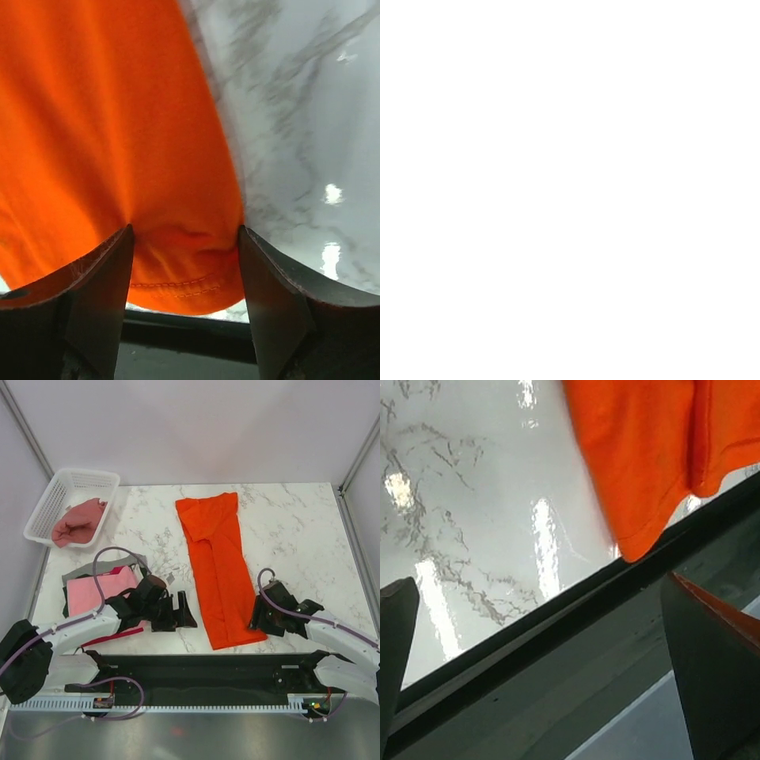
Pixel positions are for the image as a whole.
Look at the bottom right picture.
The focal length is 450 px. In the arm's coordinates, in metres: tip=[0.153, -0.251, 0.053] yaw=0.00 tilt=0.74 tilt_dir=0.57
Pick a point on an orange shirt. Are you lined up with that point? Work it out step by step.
Orange shirt: at (673, 380)
Going straight down, the gripper lands at: (466, 532)
Gap right in the picture ≈ 0.101 m
Gap up in the picture ≈ 0.049 m
Picture right, in the arm's axes = (cos(yaw), sin(yaw)) = (cos(0.00), sin(0.00)) = (1.000, 0.000)
Picture up, in the arm's axes = (-sin(yaw), cos(yaw)) = (0.000, 1.000)
Move = gap right × picture right + gap up × picture up = 0.101 × (1.000, 0.000) + 0.049 × (0.000, 1.000) = (0.101, 0.049) m
Goal = tip + move = (0.153, -0.251) + (0.101, 0.049) = (0.254, -0.202) m
Distance to move = √(0.101² + 0.049²) = 0.112 m
Lined up (within 0.02 m)? 0.112 ≥ 0.02, so no
